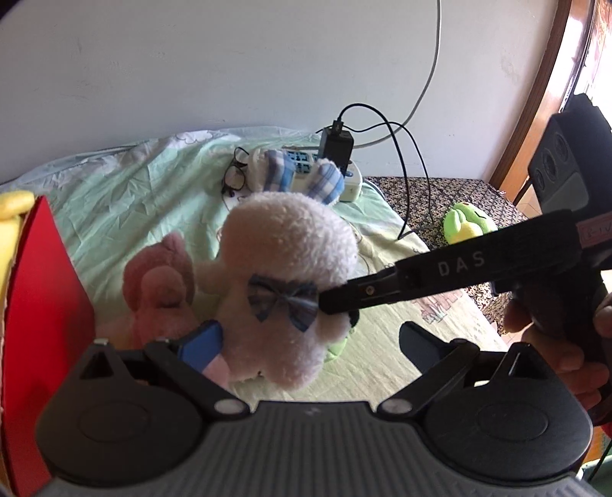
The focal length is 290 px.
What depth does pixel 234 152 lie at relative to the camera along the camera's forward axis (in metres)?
0.415

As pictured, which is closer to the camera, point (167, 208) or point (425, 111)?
point (167, 208)

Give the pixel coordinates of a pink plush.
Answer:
[161, 291]

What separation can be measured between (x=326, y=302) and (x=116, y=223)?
293 millimetres

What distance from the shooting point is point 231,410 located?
0.060 metres

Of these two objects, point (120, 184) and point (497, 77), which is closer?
point (120, 184)

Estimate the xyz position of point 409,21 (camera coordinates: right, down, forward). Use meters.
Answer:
(0.216, -0.537, 0.465)

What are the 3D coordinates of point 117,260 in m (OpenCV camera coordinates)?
(-0.209, 0.006, 0.249)

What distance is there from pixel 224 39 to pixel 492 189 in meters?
1.104

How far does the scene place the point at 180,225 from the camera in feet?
1.004

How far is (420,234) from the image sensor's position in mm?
624

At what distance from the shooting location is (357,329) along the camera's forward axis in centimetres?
25.9

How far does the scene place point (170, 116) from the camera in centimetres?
43.6

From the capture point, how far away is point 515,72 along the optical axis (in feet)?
2.239

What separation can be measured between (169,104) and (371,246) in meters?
0.434

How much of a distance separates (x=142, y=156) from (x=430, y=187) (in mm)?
785

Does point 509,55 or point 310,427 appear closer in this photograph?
point 310,427

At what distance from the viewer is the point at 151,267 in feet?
0.579
